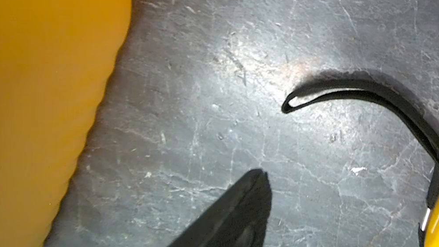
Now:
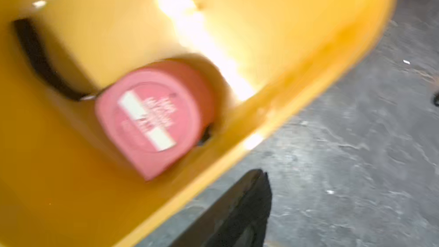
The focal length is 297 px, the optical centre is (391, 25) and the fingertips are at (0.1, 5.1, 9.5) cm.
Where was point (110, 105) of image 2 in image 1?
out of view
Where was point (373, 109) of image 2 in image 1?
[220, 134]
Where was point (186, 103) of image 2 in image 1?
out of view
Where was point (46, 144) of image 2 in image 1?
out of view
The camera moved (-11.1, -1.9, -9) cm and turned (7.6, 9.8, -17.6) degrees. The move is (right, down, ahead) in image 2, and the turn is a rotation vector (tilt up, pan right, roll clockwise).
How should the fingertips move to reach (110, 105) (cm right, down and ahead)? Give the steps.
In image 1: out of view, so can't triangulate
Depth ≈ 18.2 cm
Right of the camera ≈ -17.3 cm
Down from the camera ≈ 4.6 cm
Offset = (right, down, depth) - fingertips = (-17.3, 4.6, 18.2) - (0.1, 5.1, 9.5) = (-17.4, -0.5, 8.7) cm
Between the fingers? no
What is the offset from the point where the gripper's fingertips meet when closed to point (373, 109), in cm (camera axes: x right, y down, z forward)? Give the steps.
In image 1: (220, 134)
Lens distortion: small
With the camera's turn undone = (220, 134) rotated by (-7.6, -9.8, 17.6) degrees = (95, 121)
Parallax in x = 95 - 373 = -278 px
Pixels from centre = 95 - 391 = -296 px
Depth = (focal length * move right - pixels from centre * move ahead) / parallax = (297 * (-11.1) - (-296) * (-9)) / (-278) = (-3296.7 - 2664) / (-278) = -5960.7 / (-278) = 21.4 cm
Right of the camera ≈ -1.3 cm
Down from the camera ≈ 5.6 cm
Offset = (right, down, depth) - fingertips = (-1.3, 5.6, 21.4) - (0.1, 5.1, 9.5) = (-1.4, 0.5, 11.9) cm
Between the fingers? no
